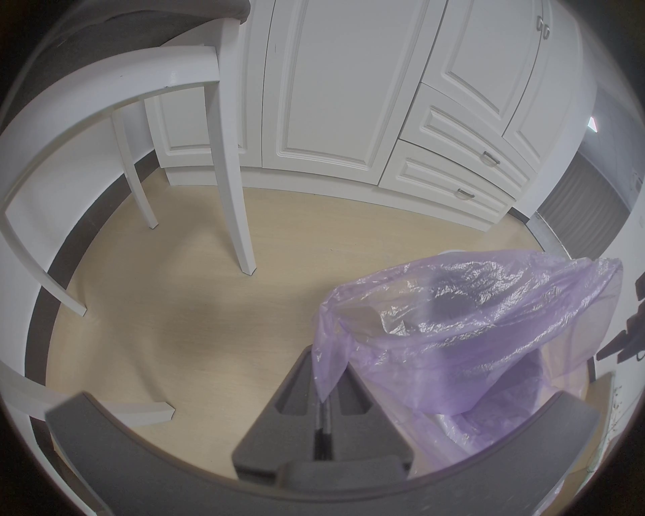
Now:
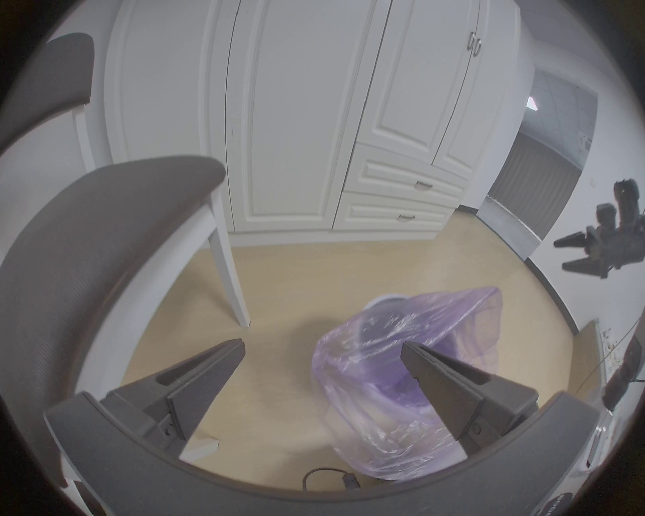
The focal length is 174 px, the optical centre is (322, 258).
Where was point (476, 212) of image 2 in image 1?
[526, 221]
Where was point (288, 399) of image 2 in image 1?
[278, 381]
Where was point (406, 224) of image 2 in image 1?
[463, 203]
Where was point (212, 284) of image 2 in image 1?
[223, 221]
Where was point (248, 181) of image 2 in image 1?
[286, 105]
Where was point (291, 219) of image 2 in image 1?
[331, 163]
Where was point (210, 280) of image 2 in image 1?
[223, 217]
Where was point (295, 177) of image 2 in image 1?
[344, 108]
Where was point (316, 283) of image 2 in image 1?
[348, 242]
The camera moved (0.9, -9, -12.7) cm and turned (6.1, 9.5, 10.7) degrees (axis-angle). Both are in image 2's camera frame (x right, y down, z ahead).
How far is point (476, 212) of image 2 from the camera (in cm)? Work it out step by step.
Same point in image 1: (526, 221)
Lens distortion: too large to triangulate
Depth by eye ≈ 192.8 cm
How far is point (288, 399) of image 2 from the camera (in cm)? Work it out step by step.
Same point in image 1: (278, 381)
Lens distortion: too large to triangulate
Depth by eye ≈ 35.1 cm
